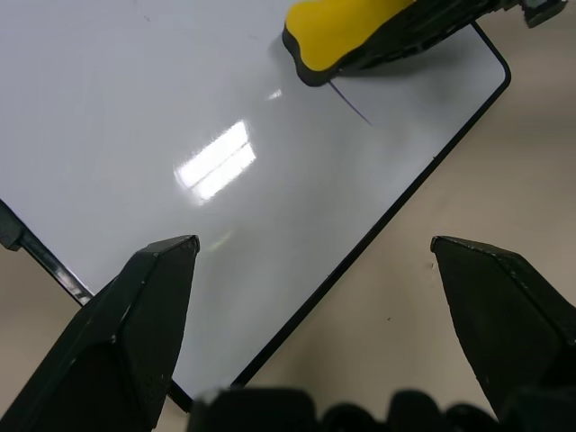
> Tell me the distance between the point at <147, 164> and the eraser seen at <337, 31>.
0.096 m
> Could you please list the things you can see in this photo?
A whiteboard with a black edge, a yellow and black object that looks like an eraser, and dark gripper fingers.
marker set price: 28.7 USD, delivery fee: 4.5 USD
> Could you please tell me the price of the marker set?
28.7 USD
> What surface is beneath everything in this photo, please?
A plain beige surface.
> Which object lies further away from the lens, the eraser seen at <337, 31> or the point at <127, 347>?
The eraser seen at <337, 31>
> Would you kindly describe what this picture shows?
A gripper's dark fingers are seen over a glossy whiteboard with a black border, with a yellow and black object near the top and a short dark line marked beside it.
